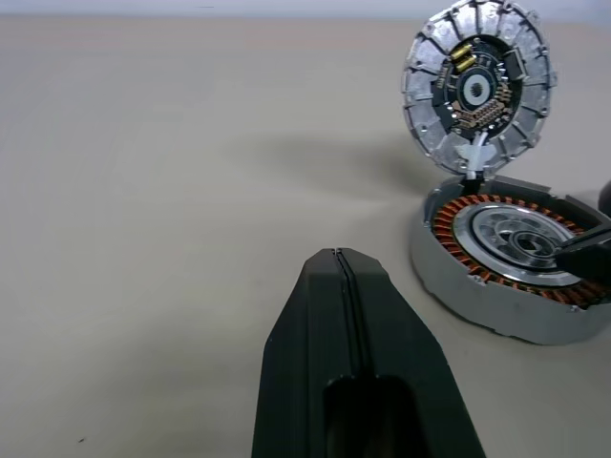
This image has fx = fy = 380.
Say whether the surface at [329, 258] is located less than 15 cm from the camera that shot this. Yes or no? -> Yes.
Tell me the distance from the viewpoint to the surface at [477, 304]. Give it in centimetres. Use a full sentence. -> The surface at [477, 304] appears at a camera distance of 15.4 cm.
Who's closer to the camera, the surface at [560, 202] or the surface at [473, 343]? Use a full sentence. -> Measured from the camera, the closer of the surface at [560, 202] and the surface at [473, 343] is the surface at [473, 343].
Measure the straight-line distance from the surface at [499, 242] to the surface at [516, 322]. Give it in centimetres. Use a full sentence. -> The 3D distance between the surface at [499, 242] and the surface at [516, 322] comes to 3.8 cm.
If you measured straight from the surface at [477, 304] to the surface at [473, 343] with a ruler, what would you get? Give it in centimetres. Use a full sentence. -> Measured in 3D, the distance from the surface at [477, 304] to the surface at [473, 343] is 1.7 cm.
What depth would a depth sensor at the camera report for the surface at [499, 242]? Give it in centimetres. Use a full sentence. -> The estimated depth of the surface at [499, 242] from the camera is 17.0 cm.
